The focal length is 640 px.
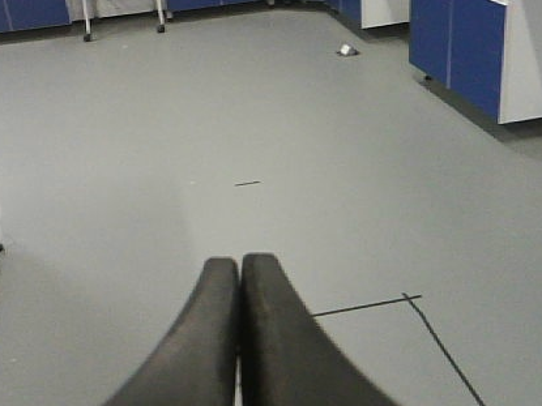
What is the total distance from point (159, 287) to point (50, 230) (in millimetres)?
525

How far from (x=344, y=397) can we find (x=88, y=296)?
69.33 inches

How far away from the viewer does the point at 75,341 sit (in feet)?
5.24

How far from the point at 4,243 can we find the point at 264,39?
225.2 cm

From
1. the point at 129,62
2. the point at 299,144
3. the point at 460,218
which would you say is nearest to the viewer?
the point at 460,218

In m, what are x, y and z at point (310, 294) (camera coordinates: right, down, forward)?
(0.100, 0.234, 1.713)

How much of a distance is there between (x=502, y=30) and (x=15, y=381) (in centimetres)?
182.8

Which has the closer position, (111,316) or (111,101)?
(111,316)

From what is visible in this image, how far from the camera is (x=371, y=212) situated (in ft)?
6.70

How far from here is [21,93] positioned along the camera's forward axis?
3.29 m

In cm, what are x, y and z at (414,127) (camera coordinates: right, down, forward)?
(56.8, -30.1, 258.5)

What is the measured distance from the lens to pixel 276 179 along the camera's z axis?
2.28m

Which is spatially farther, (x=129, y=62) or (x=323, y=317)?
(x=129, y=62)

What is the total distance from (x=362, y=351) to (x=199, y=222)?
733 mm

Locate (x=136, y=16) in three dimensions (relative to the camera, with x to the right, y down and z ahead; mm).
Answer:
(-992, -1376, 4644)

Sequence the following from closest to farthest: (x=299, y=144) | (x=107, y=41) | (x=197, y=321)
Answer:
(x=197, y=321) < (x=299, y=144) < (x=107, y=41)

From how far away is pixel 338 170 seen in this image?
2.31m

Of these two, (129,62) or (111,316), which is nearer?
(111,316)

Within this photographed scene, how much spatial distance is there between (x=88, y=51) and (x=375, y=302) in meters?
2.88

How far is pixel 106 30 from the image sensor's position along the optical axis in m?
4.31

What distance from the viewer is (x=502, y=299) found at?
165.5cm

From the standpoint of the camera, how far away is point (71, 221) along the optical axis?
2107 millimetres

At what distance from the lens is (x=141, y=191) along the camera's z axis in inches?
88.81
